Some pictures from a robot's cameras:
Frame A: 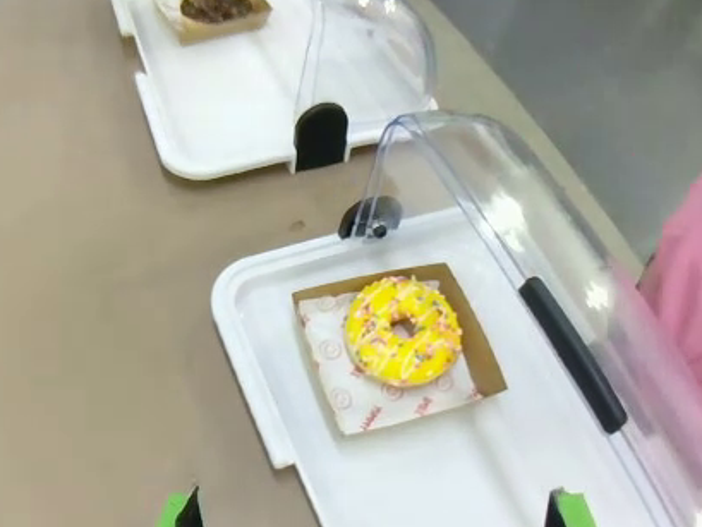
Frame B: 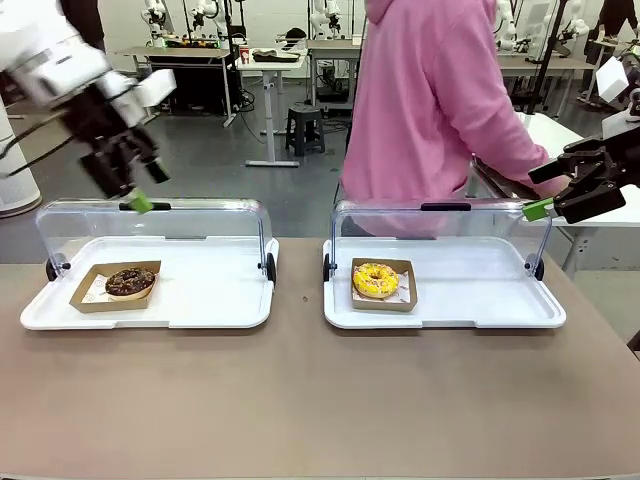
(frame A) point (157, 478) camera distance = 42.6 centimeters
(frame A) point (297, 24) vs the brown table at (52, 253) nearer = the brown table at (52, 253)
